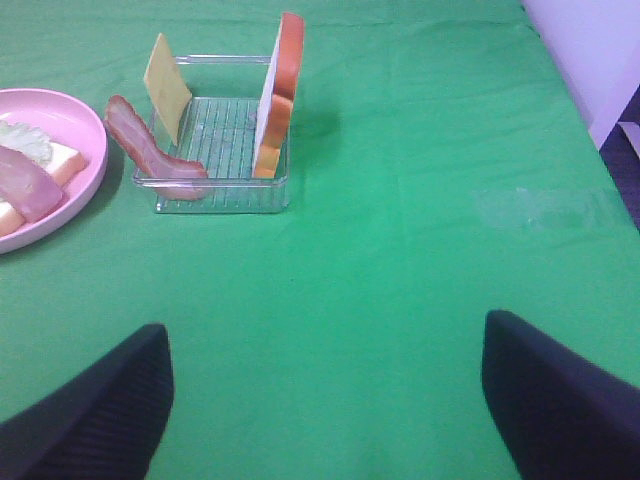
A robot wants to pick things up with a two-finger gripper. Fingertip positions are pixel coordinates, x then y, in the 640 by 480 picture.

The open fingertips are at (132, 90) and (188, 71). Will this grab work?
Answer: Yes

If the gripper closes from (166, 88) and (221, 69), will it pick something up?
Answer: No

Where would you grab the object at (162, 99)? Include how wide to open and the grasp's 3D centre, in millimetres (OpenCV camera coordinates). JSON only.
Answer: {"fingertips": [[134, 76], [188, 81]], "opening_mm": 54, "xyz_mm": [-159, -143, 504]}

